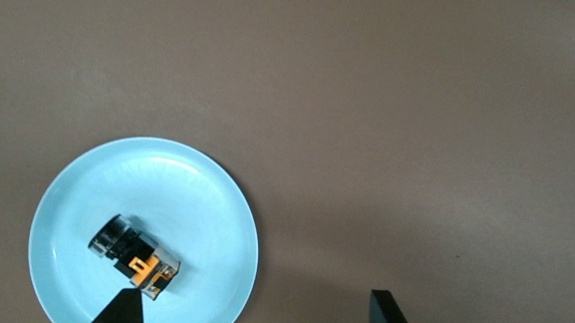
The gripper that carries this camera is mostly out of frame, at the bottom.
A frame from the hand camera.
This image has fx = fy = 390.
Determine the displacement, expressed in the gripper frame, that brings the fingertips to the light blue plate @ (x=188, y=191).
6.7 cm left, then 2.5 cm up, then 16.4 cm forward.
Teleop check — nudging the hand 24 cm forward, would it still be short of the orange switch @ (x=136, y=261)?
No.
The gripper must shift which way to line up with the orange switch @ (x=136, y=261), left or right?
Left.
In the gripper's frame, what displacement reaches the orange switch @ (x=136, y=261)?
10.0 cm left, then 2.3 cm down, then 12.7 cm forward.
